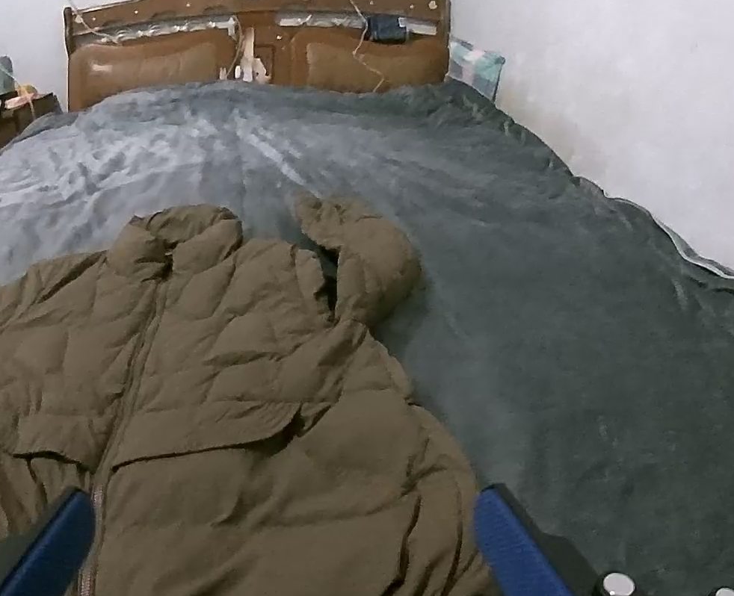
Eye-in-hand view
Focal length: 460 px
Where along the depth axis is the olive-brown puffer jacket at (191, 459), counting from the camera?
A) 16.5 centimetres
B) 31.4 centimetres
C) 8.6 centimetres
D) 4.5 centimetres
B) 31.4 centimetres
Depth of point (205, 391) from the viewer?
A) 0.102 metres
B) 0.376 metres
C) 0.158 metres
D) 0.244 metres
B) 0.376 metres
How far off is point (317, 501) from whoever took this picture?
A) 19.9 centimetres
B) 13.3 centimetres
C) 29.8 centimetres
C) 29.8 centimetres
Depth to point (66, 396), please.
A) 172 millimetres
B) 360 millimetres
B) 360 millimetres
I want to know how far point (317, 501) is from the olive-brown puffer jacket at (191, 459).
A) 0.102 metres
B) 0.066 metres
A) 0.102 metres
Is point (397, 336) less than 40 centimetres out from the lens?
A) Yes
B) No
B) No
